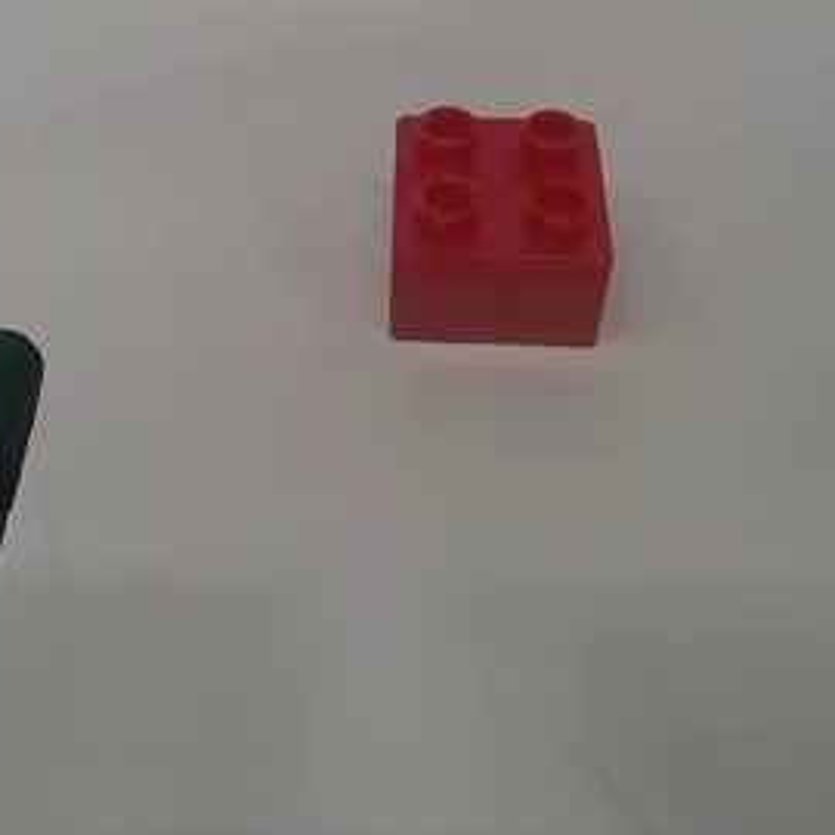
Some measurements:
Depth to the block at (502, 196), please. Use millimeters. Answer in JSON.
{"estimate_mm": 170}
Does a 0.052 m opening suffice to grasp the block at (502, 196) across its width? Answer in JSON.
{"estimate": true}
